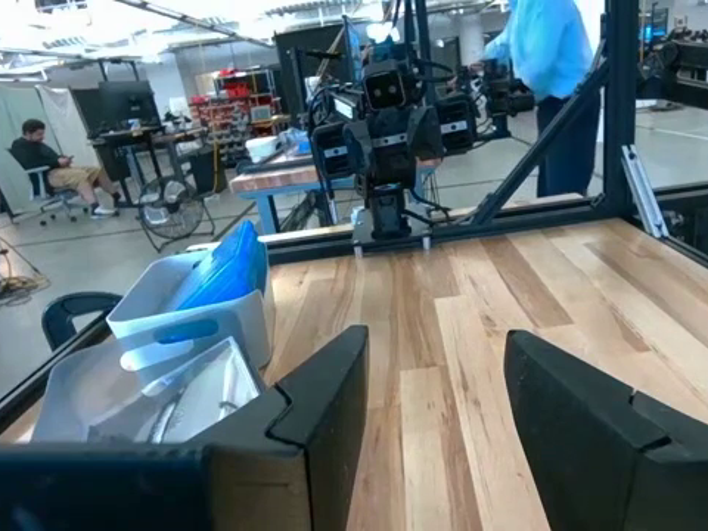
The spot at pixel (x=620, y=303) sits 47.3 cm from the camera.
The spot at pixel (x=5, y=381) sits 236.5 cm from the camera.
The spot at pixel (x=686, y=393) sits 33.2 cm from the camera.
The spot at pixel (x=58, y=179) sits 428.3 cm from the camera.
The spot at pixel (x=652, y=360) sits 37.5 cm from the camera.
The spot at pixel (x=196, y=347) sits 43.1 cm from the camera.
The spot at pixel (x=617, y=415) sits 6.2 cm from the camera.
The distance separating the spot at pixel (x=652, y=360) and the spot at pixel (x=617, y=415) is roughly 38.4 cm.
